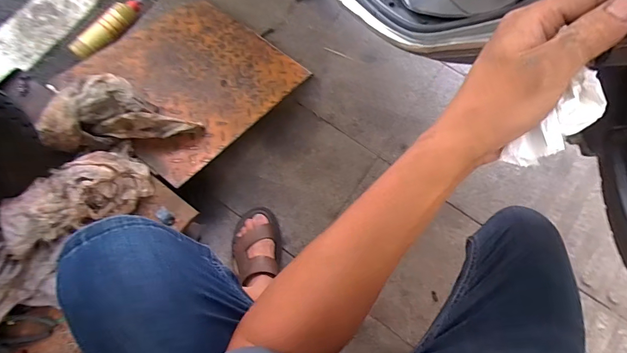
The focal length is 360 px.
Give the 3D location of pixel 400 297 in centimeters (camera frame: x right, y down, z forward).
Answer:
(18.4, 25.3, 76.4)

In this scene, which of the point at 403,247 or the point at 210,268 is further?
the point at 210,268

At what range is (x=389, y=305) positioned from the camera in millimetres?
759

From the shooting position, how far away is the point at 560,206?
804 millimetres

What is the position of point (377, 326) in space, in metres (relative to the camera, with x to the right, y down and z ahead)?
(0.131, 0.307, 0.744)

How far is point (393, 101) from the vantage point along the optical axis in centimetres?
87.8

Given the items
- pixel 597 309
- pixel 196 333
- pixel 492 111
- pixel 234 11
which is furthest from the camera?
pixel 234 11

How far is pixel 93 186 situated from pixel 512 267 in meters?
0.66

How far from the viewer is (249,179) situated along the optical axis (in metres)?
0.83

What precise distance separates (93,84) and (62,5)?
556mm

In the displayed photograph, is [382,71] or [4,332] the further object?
[382,71]

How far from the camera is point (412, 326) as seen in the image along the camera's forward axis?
749 millimetres

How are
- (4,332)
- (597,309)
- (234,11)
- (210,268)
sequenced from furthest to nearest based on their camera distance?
(234,11) → (597,309) → (4,332) → (210,268)

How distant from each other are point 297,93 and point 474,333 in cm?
62.1

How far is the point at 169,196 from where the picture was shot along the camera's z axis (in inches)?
26.73

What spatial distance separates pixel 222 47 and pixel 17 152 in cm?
46.2

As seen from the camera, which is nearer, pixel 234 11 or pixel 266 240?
pixel 266 240

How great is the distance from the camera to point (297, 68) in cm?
87.5

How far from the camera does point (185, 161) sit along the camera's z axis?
0.71 m

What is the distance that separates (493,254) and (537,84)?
0.41 m

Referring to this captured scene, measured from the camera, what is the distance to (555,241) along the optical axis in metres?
0.57

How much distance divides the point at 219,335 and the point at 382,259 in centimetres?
16.9

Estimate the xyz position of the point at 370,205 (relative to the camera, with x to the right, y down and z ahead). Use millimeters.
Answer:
(43, 22, 275)
